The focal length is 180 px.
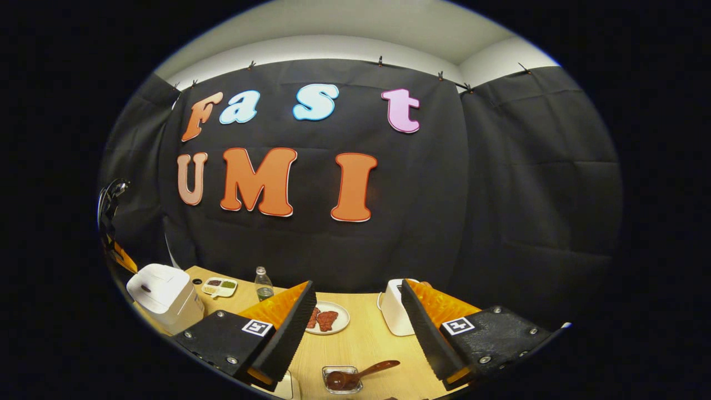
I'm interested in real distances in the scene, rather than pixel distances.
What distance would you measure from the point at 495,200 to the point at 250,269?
1170 mm

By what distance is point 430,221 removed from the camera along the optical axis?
755 mm

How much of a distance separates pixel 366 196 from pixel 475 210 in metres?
0.525

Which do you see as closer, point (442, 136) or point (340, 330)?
point (340, 330)

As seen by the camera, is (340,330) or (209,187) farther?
(209,187)

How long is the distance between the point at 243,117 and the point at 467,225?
3.940ft

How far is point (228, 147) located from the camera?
597 mm

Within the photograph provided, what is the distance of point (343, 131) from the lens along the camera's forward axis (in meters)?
0.675

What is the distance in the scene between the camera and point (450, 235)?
0.772 metres

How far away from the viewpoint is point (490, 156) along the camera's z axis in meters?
0.631

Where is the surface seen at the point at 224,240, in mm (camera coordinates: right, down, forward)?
(-620, 196, 644)

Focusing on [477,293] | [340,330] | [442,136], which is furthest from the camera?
[442,136]

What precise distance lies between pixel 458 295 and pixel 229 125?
1.443 metres

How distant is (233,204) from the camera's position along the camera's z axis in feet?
2.083

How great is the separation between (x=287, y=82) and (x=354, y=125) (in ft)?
1.407

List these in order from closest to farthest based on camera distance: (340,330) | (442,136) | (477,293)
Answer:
1. (340,330)
2. (477,293)
3. (442,136)

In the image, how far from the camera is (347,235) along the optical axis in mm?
714

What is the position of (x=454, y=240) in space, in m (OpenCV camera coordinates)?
(0.488, 0.206, 0.777)

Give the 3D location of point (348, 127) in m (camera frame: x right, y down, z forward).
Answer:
(-0.037, -0.359, 0.676)

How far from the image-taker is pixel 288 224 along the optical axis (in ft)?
2.238

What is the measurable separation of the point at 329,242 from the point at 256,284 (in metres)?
0.351

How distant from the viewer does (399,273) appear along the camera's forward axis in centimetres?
76.1

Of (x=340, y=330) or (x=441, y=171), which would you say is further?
(x=441, y=171)
